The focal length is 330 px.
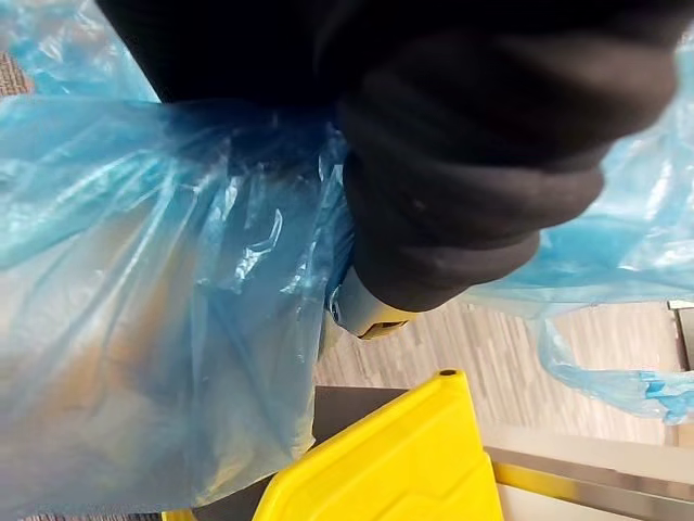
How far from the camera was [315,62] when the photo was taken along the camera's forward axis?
6.2 cm

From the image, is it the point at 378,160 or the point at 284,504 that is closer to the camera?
the point at 378,160

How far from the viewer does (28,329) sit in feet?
0.297

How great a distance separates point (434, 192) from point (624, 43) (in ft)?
0.108

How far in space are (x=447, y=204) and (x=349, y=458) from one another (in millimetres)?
298

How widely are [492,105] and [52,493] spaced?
0.531 feet

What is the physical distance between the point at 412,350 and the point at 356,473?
747mm

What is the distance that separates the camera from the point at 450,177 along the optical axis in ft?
0.190

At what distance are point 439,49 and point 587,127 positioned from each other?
1.03 inches

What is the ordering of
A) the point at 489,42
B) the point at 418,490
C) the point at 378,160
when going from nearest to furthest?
1. the point at 489,42
2. the point at 378,160
3. the point at 418,490

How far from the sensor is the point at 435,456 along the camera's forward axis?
0.352 metres

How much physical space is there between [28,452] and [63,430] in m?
0.012

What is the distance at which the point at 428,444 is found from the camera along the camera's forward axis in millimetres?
350

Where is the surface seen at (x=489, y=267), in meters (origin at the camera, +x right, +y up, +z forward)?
(0.035, 0.001, 0.086)

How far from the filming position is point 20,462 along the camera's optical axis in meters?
0.098

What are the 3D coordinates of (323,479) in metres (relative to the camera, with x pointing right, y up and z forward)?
(-0.026, -0.174, 0.276)

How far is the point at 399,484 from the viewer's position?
31.3 centimetres

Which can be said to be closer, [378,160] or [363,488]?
[378,160]

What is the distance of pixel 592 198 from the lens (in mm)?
70

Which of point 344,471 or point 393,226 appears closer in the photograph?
point 393,226

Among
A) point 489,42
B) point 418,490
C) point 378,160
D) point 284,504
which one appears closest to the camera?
point 489,42

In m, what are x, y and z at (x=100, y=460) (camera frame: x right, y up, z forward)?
(-0.083, -0.061, 0.106)

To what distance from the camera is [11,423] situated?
0.093 metres
